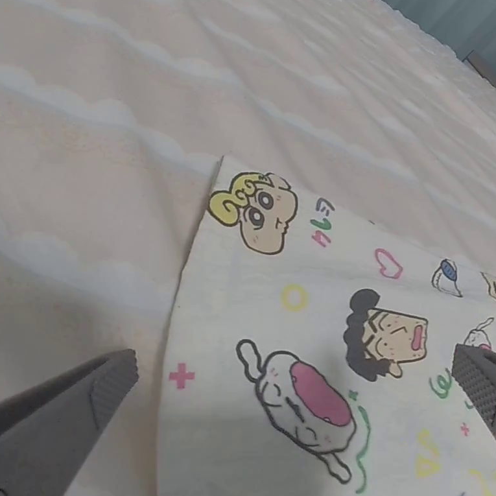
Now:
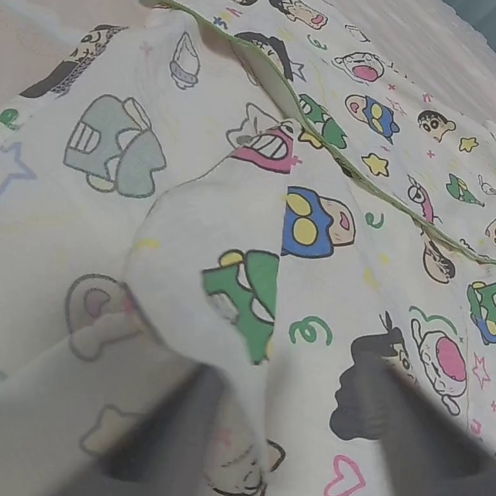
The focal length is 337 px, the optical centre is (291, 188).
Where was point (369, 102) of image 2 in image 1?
hidden
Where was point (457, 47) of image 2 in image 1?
[457, 100]
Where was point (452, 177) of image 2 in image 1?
out of view
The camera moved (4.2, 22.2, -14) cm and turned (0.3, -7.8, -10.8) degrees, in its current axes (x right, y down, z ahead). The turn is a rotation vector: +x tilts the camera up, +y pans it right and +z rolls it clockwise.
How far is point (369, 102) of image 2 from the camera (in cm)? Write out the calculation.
Match in image 1: hidden, so can't triangulate
Depth: about 28.6 cm
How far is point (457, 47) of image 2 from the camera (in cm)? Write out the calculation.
Match in image 1: (457, 100)
Lens distortion: too large to triangulate
Depth: about 67.5 cm
